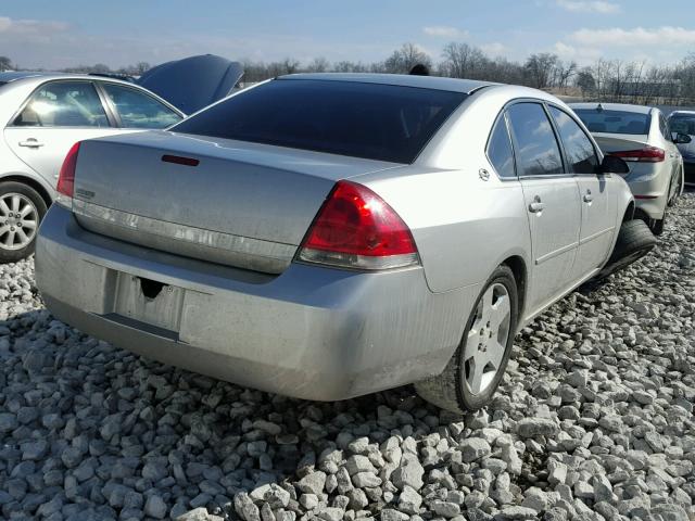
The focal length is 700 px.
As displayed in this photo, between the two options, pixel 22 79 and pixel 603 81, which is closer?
pixel 22 79

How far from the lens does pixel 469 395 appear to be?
305 cm

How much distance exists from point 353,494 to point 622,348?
2399mm

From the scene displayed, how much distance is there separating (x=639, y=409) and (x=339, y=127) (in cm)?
197

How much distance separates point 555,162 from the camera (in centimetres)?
392

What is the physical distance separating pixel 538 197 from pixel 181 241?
1.79 meters

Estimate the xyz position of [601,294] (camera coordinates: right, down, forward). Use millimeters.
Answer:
(1979, 267, 5496)

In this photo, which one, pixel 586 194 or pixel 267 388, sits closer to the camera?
pixel 267 388

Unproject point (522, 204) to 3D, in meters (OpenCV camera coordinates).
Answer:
(0.80, -0.26, 3.23)

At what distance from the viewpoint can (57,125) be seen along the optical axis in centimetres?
577

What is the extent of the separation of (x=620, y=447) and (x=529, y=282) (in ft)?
2.80

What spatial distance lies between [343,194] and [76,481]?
1399mm

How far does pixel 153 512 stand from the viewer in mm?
2344

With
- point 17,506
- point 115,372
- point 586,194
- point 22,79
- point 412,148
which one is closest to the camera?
point 17,506

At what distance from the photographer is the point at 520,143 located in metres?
3.49

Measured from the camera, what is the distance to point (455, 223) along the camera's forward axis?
2.67m

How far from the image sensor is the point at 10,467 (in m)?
2.60

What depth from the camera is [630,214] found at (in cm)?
554

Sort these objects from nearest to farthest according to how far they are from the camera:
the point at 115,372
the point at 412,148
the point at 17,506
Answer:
1. the point at 17,506
2. the point at 412,148
3. the point at 115,372

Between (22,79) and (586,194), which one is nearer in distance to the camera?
(586,194)

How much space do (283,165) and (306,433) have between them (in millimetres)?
1124

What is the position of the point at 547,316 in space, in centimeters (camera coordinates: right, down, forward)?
(137, 38, 483)

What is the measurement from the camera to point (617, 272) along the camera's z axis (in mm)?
6238
